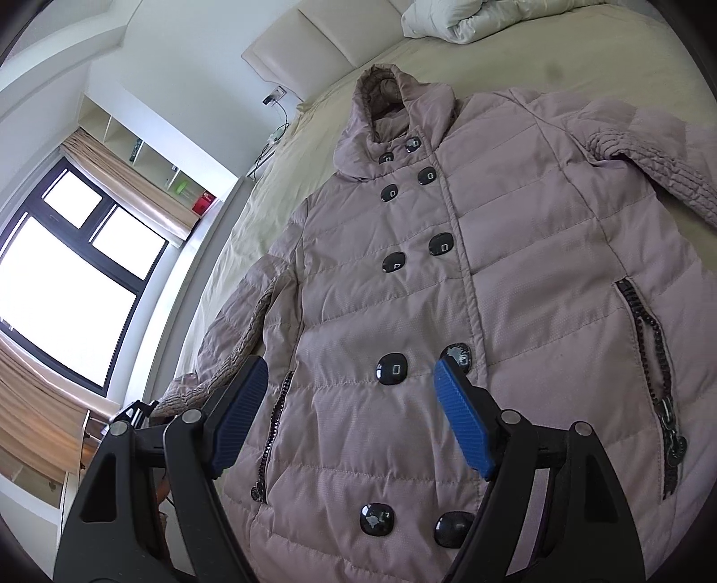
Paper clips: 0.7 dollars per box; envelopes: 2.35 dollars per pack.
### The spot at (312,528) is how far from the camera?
16.4 centimetres

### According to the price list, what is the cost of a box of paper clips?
0.7 dollars per box

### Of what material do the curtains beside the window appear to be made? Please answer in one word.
Fabric

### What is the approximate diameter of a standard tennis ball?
About 6.7 centimetres

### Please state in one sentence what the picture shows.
A quilted, pinkish-beige coat with large dark buttons is laid out on a bed near a window, with a black gripper in the foreground.

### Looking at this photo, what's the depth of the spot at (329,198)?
42.9 centimetres

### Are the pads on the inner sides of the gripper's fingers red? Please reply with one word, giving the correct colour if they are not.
Blue

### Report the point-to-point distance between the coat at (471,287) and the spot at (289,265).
26.6 centimetres

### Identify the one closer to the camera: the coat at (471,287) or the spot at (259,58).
the coat at (471,287)

